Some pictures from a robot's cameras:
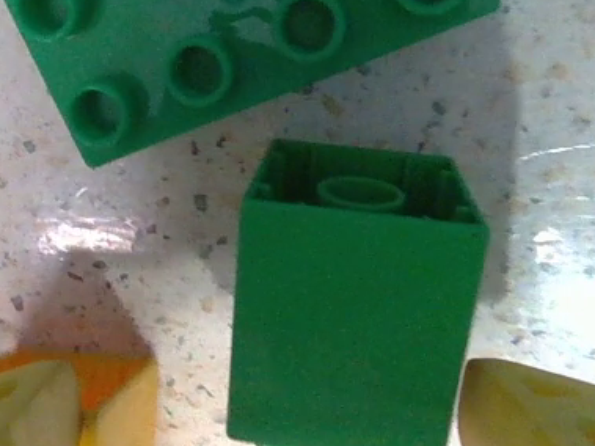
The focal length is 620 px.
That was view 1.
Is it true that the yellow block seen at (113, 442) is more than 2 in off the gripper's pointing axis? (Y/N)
N

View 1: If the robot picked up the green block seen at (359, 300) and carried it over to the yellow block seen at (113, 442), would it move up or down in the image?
down

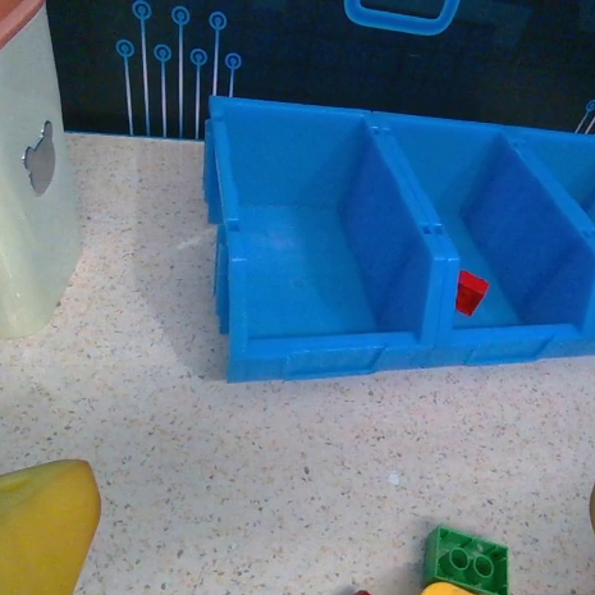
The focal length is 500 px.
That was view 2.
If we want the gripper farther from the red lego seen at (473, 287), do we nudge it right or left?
left

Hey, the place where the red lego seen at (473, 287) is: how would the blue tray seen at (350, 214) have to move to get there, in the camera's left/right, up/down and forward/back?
right: 4.4 in, down: 2.9 in, back: 1.6 in

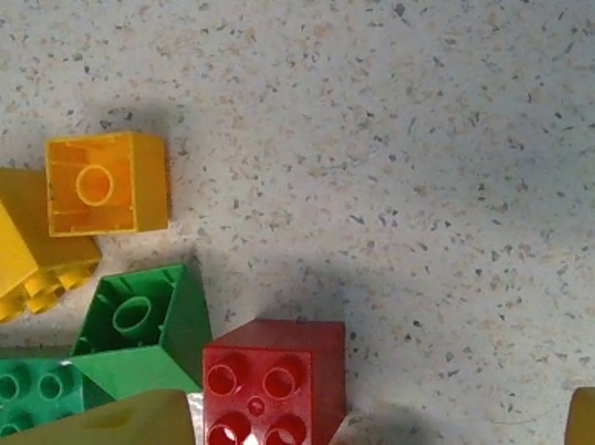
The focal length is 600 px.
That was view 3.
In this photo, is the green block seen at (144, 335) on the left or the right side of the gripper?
left

